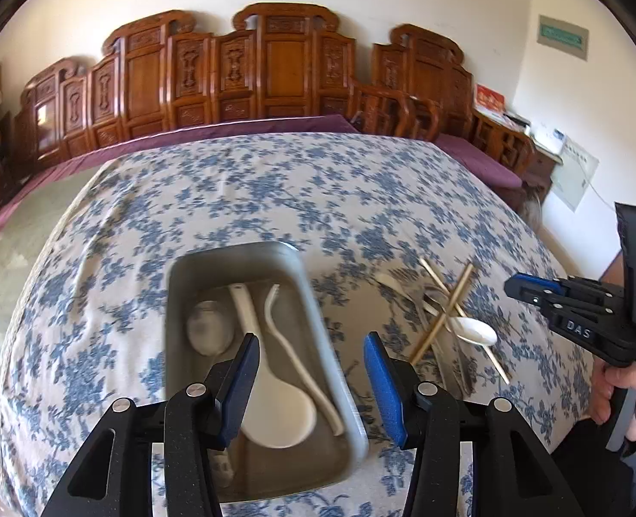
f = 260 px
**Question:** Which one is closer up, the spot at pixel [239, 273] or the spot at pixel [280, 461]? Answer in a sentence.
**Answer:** The spot at pixel [280, 461] is nearer the lens.

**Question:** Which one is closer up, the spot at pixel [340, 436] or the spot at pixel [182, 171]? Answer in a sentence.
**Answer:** The spot at pixel [340, 436] is nearer the lens.

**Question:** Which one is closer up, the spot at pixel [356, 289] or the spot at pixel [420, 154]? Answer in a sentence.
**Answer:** The spot at pixel [356, 289] is nearer the lens.

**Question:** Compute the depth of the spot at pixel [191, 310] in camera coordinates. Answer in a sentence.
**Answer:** The depth is 23.0 cm.

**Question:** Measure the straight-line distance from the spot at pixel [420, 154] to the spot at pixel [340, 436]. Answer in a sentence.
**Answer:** I'd say 68.4 cm.

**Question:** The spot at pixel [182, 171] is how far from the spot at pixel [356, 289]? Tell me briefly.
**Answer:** About 42.0 cm.

